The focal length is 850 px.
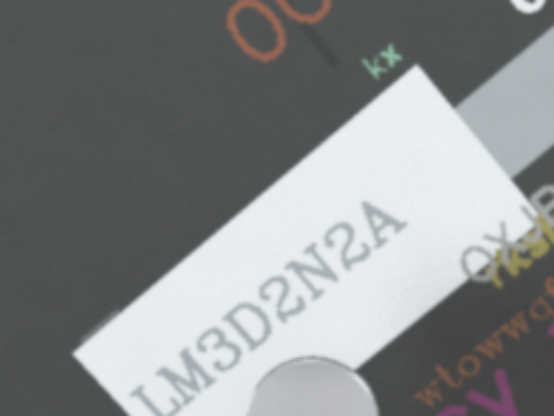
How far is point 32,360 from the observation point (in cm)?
11.9

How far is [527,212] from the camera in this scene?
0.110 metres

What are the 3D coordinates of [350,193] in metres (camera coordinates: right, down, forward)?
(0.010, -0.002, 0.112)

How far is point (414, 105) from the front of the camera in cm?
10.9

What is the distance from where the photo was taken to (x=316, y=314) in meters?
0.115

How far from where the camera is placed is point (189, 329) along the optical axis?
11.6cm

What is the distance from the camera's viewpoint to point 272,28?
0.358 feet

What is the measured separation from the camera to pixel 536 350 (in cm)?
11.3

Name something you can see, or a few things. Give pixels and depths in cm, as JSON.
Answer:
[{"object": "book", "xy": [264, 182], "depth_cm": 11.2}]

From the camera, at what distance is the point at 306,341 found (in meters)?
0.115
